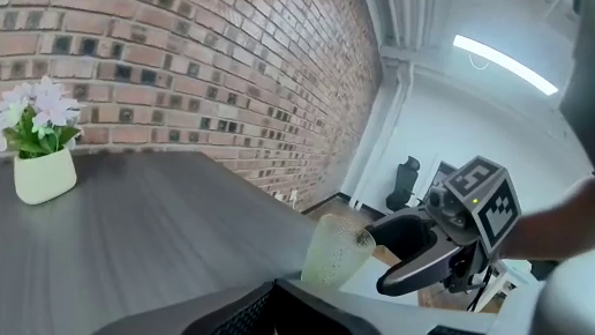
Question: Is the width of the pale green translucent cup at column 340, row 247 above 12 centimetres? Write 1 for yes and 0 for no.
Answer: 0

